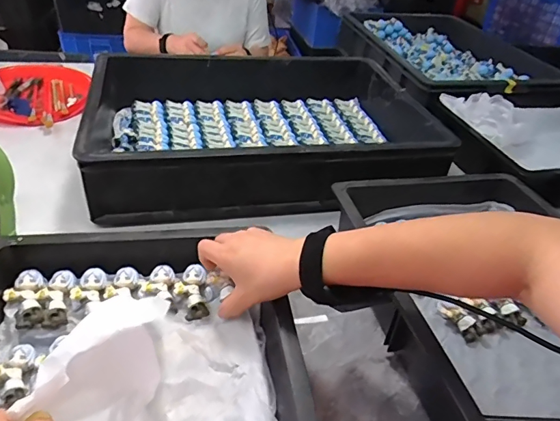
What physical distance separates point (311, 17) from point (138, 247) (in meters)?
1.55

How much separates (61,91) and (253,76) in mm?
416

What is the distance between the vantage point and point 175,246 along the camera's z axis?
0.50 m

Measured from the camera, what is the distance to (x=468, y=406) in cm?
35.7

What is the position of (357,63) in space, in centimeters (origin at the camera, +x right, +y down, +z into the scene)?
(15.8, -30.1, 87.2)

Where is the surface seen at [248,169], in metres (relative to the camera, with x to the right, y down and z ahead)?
(-0.048, -0.061, 0.643)

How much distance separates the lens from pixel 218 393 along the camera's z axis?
39.6 centimetres

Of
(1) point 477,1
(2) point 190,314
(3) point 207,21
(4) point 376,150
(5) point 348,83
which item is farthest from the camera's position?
(1) point 477,1

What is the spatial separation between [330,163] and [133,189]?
28.8 cm

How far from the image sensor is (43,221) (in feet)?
2.04

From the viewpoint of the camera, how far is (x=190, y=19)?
46.12 inches

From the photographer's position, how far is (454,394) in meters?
0.37

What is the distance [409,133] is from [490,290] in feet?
1.50

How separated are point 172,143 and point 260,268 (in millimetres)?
451

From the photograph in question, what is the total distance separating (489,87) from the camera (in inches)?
30.54

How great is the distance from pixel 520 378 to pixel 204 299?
0.36 meters

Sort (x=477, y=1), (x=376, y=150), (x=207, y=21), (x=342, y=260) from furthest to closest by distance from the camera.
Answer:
1. (x=477, y=1)
2. (x=207, y=21)
3. (x=376, y=150)
4. (x=342, y=260)

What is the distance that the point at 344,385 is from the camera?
1.497 feet

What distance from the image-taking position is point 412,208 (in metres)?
0.64

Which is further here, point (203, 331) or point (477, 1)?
point (477, 1)

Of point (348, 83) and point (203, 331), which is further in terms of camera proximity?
point (348, 83)

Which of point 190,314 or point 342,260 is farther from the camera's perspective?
point 190,314

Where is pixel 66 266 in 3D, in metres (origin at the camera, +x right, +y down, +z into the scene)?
(-0.241, 0.063, 0.483)
